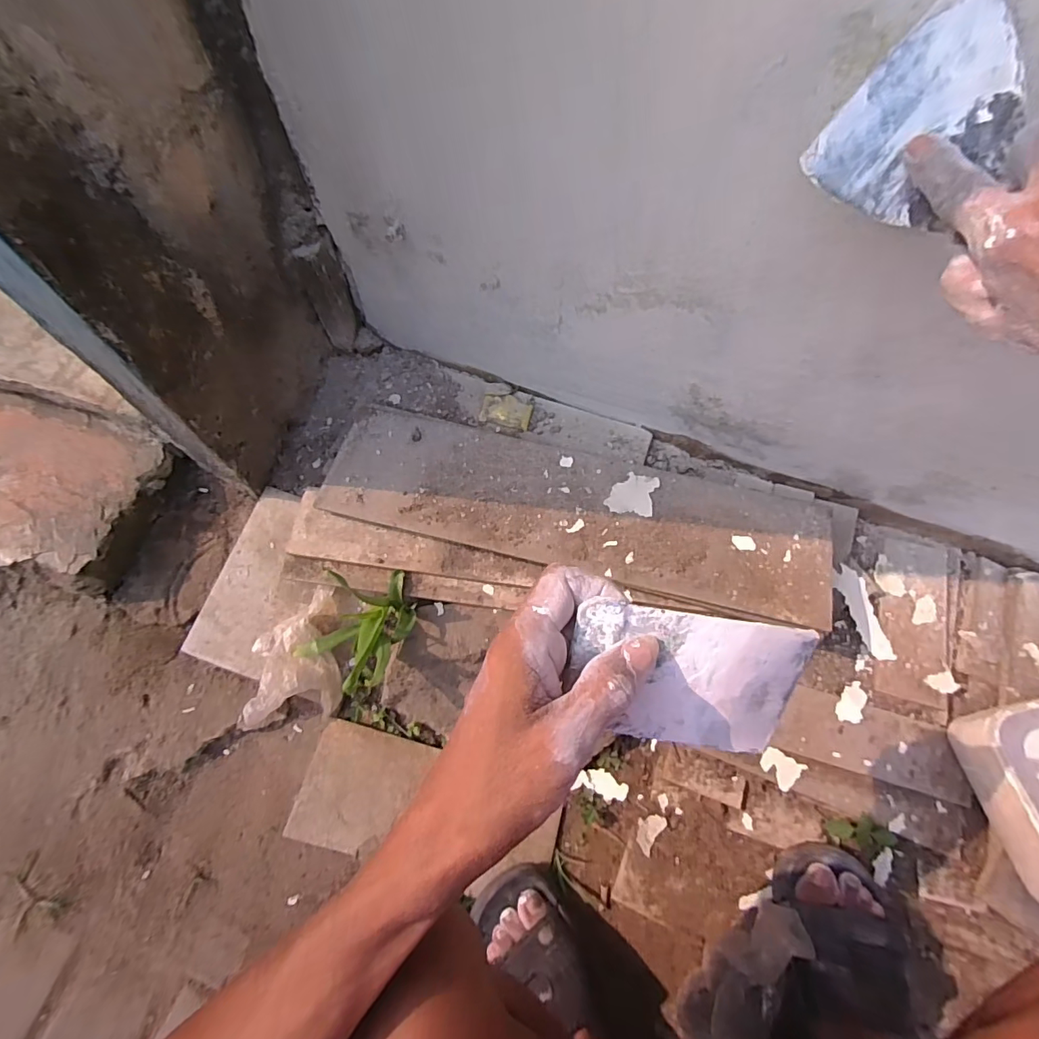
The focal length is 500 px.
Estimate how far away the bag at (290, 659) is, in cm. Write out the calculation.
Opposite edges: (324, 588), (325, 717)
True size ≈ 15.6 cm
Apparent size = √((325 - 324)² + (717 - 588)²) = 129 px
Depth = focal length · true size / apparent size = 500 · 15.6 / 129 = 60.5 cm
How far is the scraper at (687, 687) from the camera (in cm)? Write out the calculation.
Opposite edges: (569, 651), (796, 686)
True size ≈ 10.8 cm
Apparent size = √((796 - 569)² + (686 - 651)²) = 230 px
Depth = focal length · true size / apparent size = 500 · 10.8 / 230 = 23.5 cm
